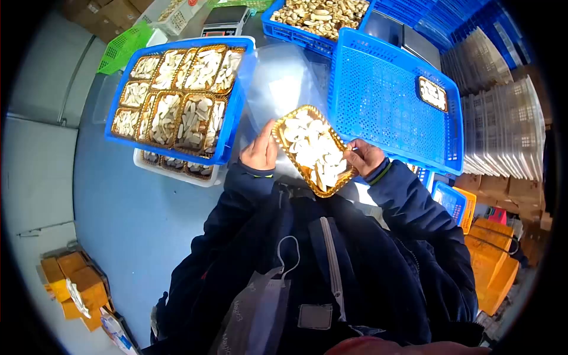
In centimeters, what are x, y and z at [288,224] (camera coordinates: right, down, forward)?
(1.6, 9.3, 30.9)

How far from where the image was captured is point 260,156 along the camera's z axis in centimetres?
35.1

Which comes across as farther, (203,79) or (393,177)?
(203,79)

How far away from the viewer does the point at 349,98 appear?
539 millimetres

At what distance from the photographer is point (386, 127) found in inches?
21.26

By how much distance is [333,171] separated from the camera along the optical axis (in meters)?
0.377

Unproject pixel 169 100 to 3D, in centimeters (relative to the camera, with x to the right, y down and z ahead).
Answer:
(-35.3, -22.7, 47.8)

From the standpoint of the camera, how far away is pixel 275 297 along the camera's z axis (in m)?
0.153

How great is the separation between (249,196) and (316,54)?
0.646 metres

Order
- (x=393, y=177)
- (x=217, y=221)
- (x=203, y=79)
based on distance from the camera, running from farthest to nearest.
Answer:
(x=203, y=79) > (x=217, y=221) > (x=393, y=177)

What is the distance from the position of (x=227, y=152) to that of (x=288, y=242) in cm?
38.1

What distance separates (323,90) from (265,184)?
47.7cm

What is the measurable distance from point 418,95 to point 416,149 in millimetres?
236

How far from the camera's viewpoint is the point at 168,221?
3.946 ft

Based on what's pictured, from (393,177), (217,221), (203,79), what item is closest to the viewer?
(393,177)

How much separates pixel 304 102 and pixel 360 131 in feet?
0.766

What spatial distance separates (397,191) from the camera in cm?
28.3

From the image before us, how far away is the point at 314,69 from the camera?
0.640m

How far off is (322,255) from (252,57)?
1.824ft

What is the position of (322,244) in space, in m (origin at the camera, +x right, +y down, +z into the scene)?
(0.057, 0.098, 0.224)

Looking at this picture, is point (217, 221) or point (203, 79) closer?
point (217, 221)

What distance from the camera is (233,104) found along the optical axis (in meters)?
0.457
